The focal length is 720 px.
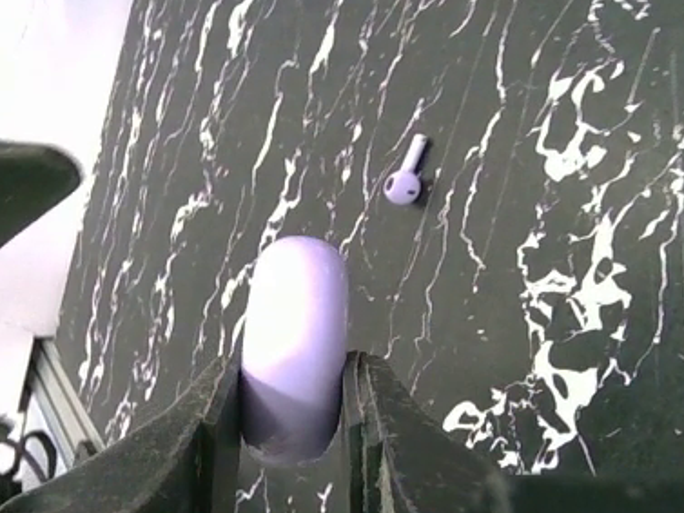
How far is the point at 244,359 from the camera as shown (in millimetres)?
134

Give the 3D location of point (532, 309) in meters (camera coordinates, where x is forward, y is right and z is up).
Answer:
(0.265, 0.071, -0.020)

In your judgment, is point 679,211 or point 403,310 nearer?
point 679,211

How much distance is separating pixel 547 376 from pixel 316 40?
0.250 m

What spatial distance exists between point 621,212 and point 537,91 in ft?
0.213

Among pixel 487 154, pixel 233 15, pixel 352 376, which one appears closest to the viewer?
pixel 352 376

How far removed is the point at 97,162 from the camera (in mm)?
731

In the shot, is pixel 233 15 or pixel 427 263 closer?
pixel 427 263

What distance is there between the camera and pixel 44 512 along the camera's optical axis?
3.9 cm

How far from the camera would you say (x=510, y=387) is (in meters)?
0.267

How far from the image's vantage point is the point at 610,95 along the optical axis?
25.3 cm

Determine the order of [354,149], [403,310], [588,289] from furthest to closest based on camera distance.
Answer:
[354,149]
[403,310]
[588,289]

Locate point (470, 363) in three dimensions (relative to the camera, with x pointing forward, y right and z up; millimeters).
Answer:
(285, 51, -43)

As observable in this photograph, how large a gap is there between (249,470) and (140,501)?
351 millimetres

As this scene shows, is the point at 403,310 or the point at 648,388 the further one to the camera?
the point at 403,310

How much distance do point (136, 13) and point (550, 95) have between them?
1.749ft

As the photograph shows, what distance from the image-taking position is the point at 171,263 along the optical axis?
0.537 m

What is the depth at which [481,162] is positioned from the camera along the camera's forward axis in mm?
298

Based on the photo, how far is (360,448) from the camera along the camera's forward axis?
0.355ft

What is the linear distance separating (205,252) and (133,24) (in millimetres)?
325

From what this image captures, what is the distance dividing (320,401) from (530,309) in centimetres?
15.2

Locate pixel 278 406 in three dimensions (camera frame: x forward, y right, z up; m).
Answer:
(0.132, -0.012, -0.028)

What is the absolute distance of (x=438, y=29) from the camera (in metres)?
0.333
